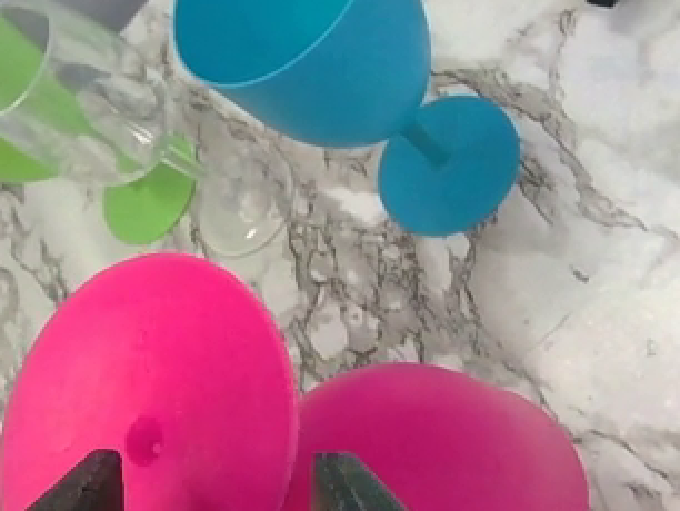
nearer the camera? point (443, 387) or point (207, 456) -> point (207, 456)
Tell me which of point (587, 18) and point (641, 369) is more distant from the lens. -> point (587, 18)
Which lies at a shorter distance from the camera: point (534, 372) or point (438, 443)? -> point (438, 443)
distance camera point (654, 258)
Report lengths in cm. -> 39.2 centimeters
